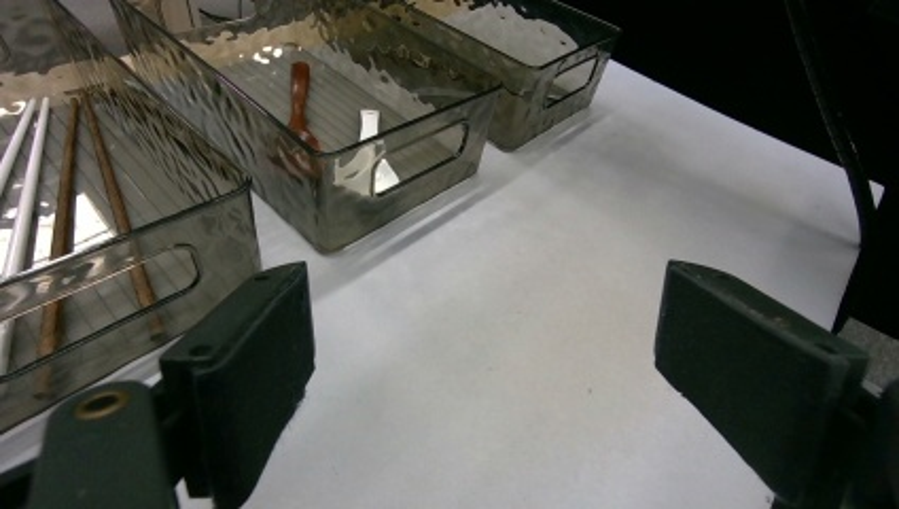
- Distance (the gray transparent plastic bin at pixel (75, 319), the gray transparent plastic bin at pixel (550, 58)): 17.9 in
